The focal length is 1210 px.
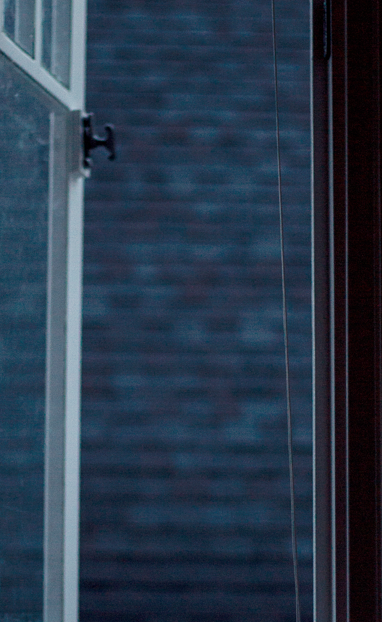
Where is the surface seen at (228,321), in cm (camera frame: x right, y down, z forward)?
(14, 4, 471)

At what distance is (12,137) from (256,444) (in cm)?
253

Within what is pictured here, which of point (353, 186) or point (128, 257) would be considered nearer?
point (353, 186)

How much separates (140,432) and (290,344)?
0.85 m

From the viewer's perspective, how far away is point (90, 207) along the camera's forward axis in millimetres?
4780

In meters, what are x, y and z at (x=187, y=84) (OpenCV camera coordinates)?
(-0.01, -0.91, 4.99)

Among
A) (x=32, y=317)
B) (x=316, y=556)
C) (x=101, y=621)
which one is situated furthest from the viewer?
(x=101, y=621)

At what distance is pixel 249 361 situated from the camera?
466 cm

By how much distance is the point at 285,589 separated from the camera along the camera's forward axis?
14.6 feet

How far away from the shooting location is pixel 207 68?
5018mm

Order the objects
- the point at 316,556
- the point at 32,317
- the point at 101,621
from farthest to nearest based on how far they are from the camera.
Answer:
the point at 101,621 > the point at 32,317 > the point at 316,556

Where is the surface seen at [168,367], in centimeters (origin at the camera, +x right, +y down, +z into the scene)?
(-9, 21, 464)

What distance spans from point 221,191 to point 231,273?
0.33m

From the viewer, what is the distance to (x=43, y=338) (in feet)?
7.56

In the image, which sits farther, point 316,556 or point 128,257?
point 128,257

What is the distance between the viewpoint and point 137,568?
4408 millimetres

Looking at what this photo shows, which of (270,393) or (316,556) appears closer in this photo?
(316,556)

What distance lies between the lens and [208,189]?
482 cm

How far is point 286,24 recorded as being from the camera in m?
5.06

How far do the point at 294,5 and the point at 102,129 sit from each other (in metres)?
1.15

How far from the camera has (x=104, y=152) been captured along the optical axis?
464 cm

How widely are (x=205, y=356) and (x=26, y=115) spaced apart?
2.49m

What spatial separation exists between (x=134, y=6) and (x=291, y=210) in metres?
1.14
